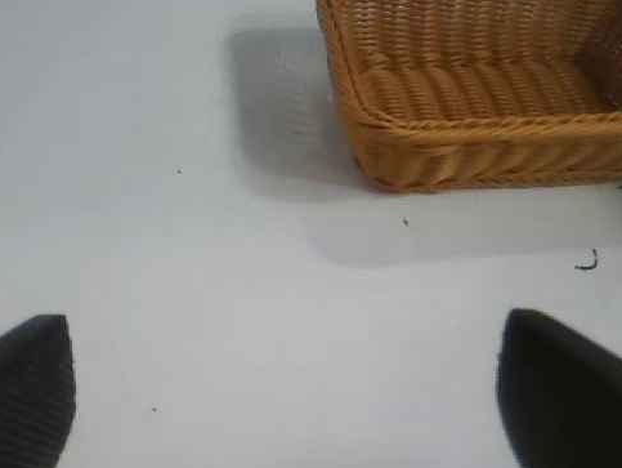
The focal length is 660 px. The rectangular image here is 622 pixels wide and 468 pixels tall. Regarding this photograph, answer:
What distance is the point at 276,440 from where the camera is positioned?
362 mm

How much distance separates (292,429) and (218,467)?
44 mm

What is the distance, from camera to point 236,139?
0.498 meters

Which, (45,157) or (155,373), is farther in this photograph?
(45,157)

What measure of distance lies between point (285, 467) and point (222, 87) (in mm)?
307

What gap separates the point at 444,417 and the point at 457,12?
12.61 inches

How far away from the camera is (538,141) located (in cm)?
41.4

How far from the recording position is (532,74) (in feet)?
1.823

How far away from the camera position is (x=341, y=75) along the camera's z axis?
42.0 centimetres

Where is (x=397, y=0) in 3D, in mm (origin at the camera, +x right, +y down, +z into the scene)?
(67, -181, 516)

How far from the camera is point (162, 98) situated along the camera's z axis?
1.697ft

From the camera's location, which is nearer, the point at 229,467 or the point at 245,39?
the point at 229,467

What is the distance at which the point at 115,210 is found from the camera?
44.5 cm

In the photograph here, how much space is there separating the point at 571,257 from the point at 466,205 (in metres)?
0.076

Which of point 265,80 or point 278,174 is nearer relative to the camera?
point 278,174

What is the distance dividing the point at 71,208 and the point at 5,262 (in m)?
0.055

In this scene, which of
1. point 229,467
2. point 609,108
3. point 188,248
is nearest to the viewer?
point 229,467

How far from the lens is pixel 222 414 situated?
36.8 cm

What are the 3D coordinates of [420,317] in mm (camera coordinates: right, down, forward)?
(68, 52, 416)

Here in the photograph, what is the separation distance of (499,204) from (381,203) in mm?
84

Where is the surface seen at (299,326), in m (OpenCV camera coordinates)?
(-0.007, 0.056, 0.404)

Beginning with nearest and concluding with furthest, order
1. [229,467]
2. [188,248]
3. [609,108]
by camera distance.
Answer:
[229,467] → [188,248] → [609,108]

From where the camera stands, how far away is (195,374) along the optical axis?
1.248 feet
